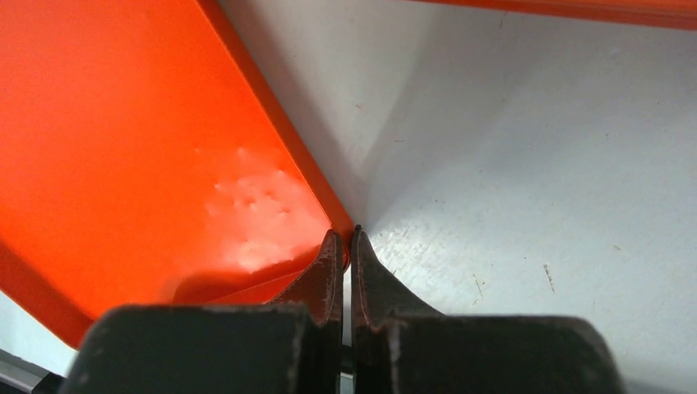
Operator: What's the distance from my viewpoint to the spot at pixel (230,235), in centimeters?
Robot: 16.9 cm
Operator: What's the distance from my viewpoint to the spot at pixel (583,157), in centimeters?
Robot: 12.3 cm
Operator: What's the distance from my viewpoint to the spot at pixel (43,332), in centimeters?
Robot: 24.7 cm
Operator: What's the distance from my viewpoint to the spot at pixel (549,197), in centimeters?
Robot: 13.2 cm
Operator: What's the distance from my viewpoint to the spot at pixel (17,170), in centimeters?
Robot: 17.4 cm
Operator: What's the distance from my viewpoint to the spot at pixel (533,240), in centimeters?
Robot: 14.2 cm
